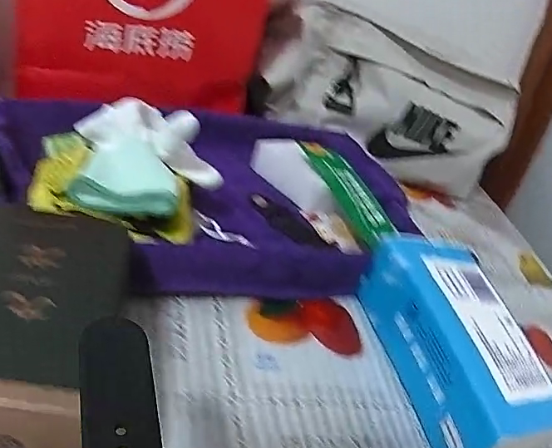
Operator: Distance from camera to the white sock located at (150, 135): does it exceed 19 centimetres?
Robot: yes
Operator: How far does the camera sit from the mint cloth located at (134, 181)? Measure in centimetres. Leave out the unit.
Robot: 30.5
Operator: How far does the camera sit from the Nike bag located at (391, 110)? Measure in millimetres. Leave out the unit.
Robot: 542
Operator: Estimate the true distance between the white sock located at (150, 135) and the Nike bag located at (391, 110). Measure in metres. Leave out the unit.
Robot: 0.301
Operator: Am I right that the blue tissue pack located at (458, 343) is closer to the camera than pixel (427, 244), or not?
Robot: yes
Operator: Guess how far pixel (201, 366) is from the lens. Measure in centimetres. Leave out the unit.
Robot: 27.1
